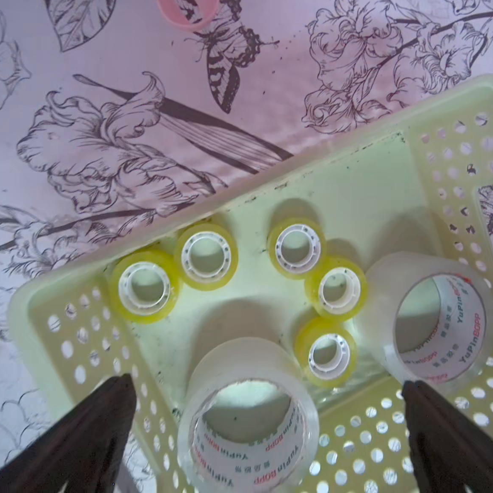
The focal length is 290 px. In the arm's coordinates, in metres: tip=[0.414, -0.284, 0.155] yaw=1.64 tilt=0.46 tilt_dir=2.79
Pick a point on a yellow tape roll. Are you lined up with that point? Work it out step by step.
Yellow tape roll: at (206, 277)
Where the gripper would land: (234, 290)
Offset right in the picture ≈ -0.021 m
Offset up in the picture ≈ 0.013 m
Picture right, in the arm's axes = (cos(yaw), sin(yaw)) = (cos(1.64), sin(1.64)) = (-0.069, 0.998)
Picture up, in the arm's axes = (-sin(yaw), cos(yaw)) = (-0.998, -0.069)
Move = offset right · picture right + offset up · picture up = -0.021 · (-0.069, 0.998) + 0.013 · (-0.998, -0.069) = (-0.012, -0.022) m
New position = tip + move = (0.414, -0.284) + (-0.012, -0.022) = (0.402, -0.306) m
Distance to move = √((-0.012)² + (-0.022)²) = 0.025 m
Lined up (within 0.02 m)? 0.025 ≥ 0.02, so no
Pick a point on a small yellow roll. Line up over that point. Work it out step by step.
Small yellow roll: at (322, 332)
Where the gripper would land: (234, 290)
Offset right in the picture ≈ 0.068 m
Offset up in the picture ≈ -0.032 m
Picture right, in the arm's axes = (cos(yaw), sin(yaw)) = (cos(1.64), sin(1.64)) = (-0.069, 0.998)
Picture up, in the arm's axes = (-sin(yaw), cos(yaw)) = (-0.998, -0.069)
Move = offset right · picture right + offset up · picture up = 0.068 · (-0.069, 0.998) + (-0.032) · (-0.998, -0.069) = (0.027, 0.070) m
New position = tip + move = (0.414, -0.284) + (0.027, 0.070) = (0.441, -0.214) m
Distance to move = √(0.027² + 0.070²) = 0.075 m
Lined up already (within 0.02 m)? 0.075 ≥ 0.02, so no
